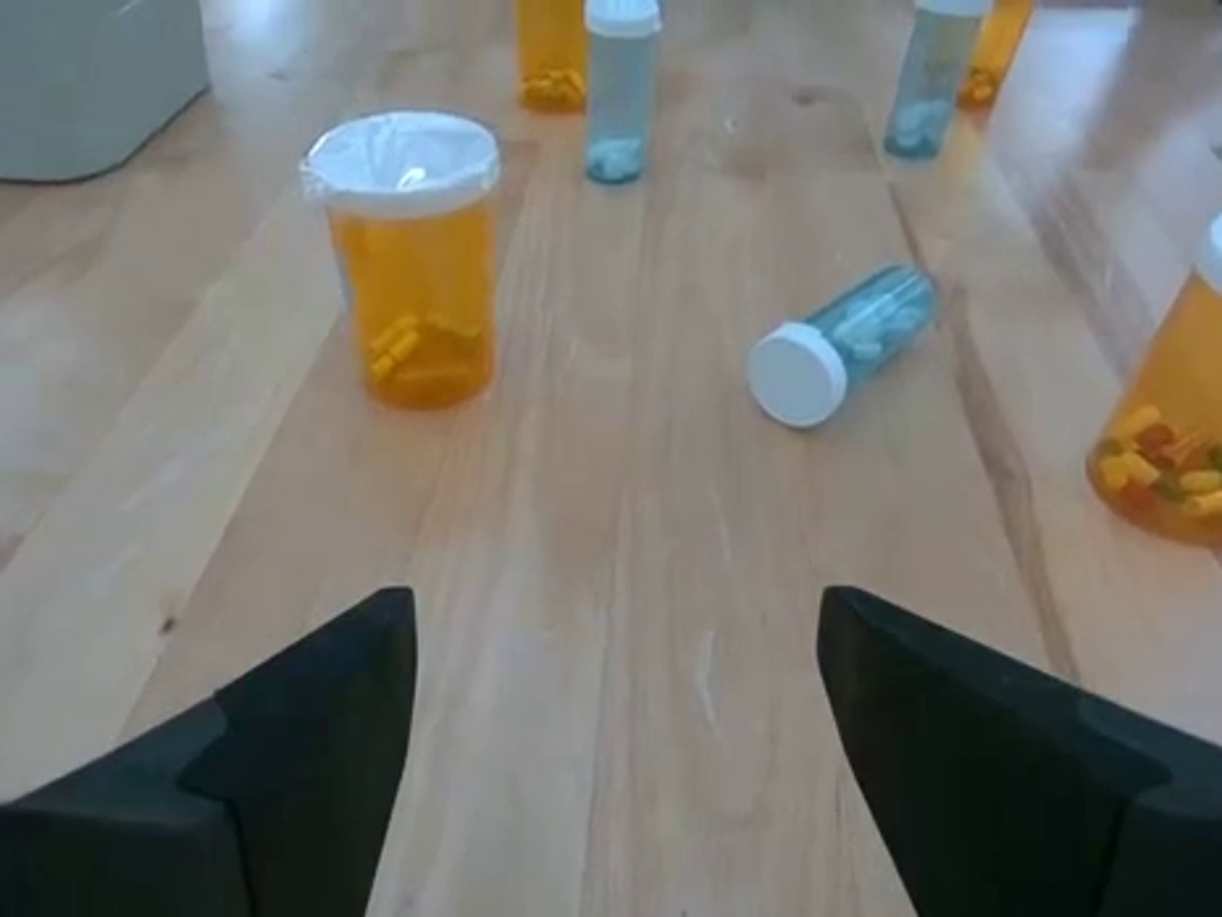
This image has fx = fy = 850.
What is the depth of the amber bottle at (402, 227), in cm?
21.7
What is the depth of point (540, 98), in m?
0.381
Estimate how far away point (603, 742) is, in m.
0.166
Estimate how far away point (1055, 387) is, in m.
0.243
